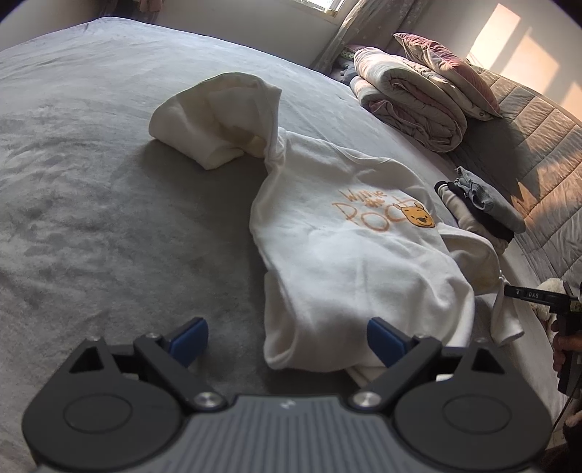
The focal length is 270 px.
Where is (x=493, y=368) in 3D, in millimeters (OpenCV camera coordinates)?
(72, 39, 69)

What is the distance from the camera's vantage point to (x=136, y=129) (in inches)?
10.19

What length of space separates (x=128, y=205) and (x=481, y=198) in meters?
0.611

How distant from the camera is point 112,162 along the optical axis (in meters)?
0.209

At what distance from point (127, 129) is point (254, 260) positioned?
22.3 cm

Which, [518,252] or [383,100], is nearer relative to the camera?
[518,252]

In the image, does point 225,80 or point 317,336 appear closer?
point 317,336

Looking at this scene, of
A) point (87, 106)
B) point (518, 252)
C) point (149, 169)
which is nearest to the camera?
point (149, 169)

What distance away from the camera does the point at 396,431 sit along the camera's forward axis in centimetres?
5.0

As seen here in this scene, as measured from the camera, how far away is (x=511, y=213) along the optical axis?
1.489 feet

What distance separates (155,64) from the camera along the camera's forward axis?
1.448ft

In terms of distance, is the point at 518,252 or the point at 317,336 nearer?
the point at 317,336

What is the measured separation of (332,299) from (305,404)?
10.1cm

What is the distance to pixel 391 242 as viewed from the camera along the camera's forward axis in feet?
0.771

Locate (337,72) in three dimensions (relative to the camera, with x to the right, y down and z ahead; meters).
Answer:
(0.401, -1.466, 1.781)

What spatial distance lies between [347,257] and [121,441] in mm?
183

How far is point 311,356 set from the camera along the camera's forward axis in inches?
5.68

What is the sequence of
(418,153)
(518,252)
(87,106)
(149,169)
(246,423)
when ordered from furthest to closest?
(418,153), (518,252), (87,106), (149,169), (246,423)

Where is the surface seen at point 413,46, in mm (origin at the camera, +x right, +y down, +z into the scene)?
(654, -1086, 981)

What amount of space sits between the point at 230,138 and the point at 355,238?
176 mm

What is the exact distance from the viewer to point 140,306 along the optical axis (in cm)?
14.6

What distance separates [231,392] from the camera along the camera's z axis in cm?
13.8

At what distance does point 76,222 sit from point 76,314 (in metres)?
0.075
